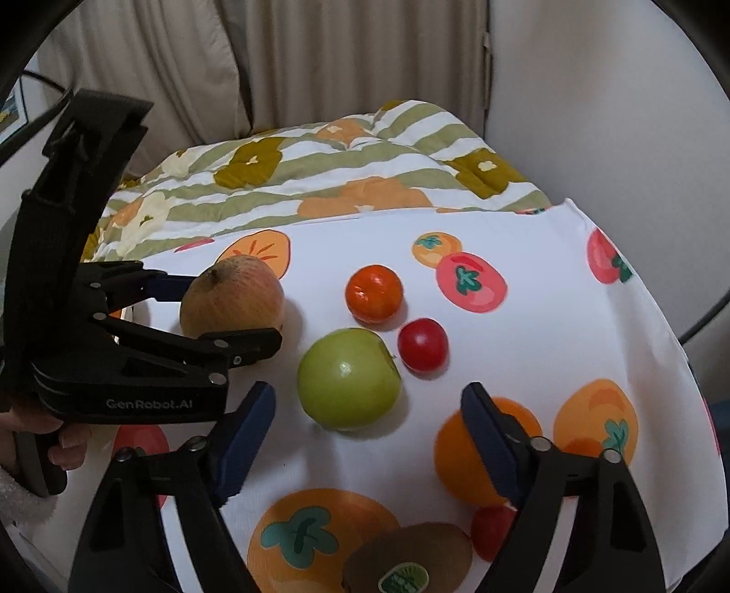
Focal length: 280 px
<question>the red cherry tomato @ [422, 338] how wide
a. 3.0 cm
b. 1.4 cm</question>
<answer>a</answer>
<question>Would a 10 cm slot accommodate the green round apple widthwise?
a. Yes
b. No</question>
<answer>a</answer>
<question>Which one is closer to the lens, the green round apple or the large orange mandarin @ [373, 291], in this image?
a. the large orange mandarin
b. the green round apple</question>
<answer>b</answer>
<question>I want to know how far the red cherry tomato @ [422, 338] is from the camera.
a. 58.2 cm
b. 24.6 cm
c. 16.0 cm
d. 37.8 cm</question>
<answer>c</answer>
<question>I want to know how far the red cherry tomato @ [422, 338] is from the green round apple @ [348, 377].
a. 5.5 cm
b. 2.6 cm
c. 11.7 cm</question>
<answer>a</answer>
